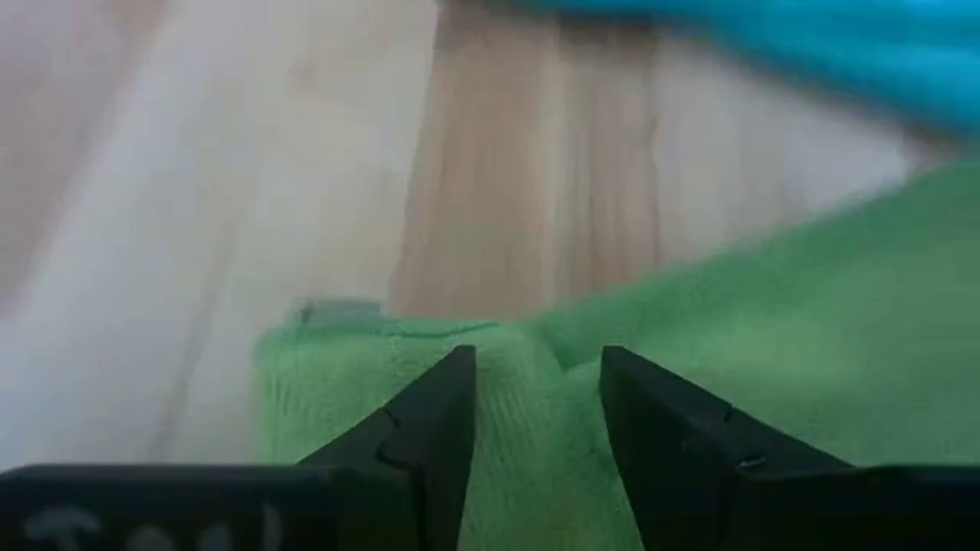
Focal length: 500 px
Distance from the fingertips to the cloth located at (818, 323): 0.085 m.
